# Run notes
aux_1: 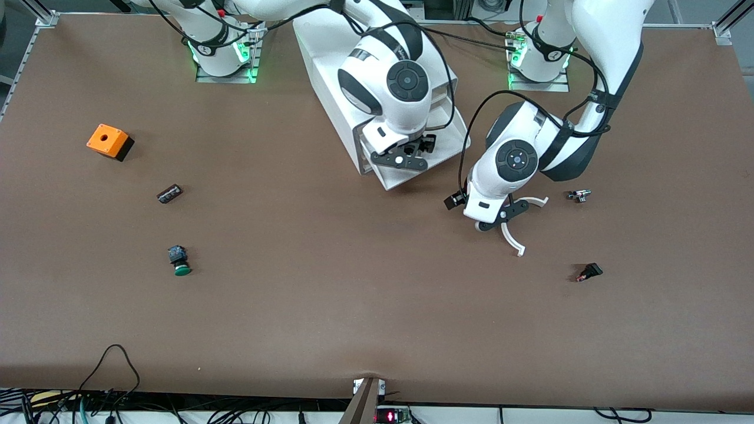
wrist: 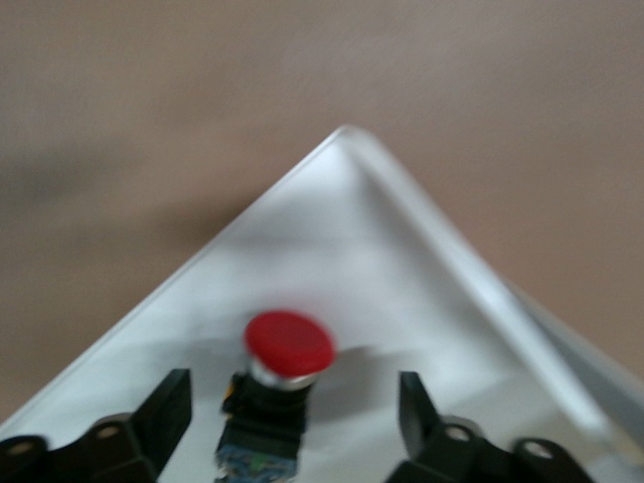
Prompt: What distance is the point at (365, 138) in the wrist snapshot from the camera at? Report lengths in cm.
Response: around 29.8 centimeters

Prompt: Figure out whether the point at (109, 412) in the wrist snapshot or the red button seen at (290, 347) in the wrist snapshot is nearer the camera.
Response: the red button seen at (290, 347) in the wrist snapshot

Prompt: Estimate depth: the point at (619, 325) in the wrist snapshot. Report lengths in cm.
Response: around 34.4 centimeters

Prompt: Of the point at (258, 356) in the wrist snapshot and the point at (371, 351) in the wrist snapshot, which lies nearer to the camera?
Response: the point at (258, 356) in the wrist snapshot

